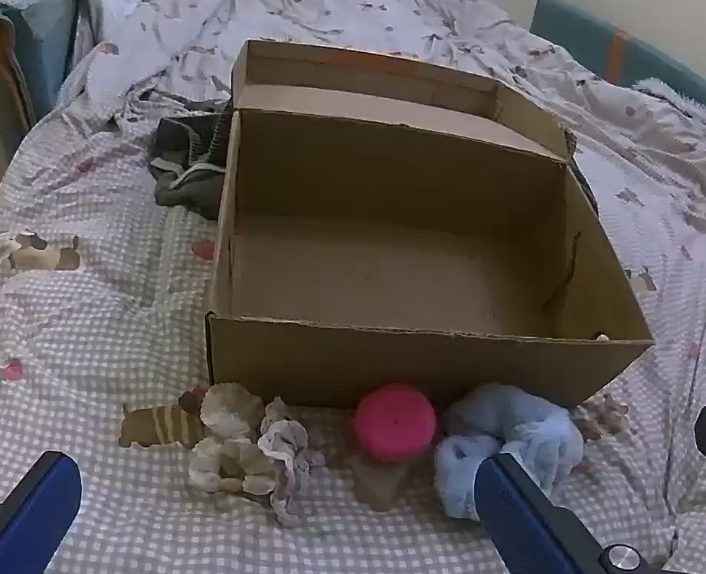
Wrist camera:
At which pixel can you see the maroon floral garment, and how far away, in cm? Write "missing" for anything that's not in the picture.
missing
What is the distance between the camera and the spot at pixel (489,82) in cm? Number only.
50.7
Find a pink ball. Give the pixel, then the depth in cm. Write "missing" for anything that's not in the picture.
(394,420), 26.3 cm
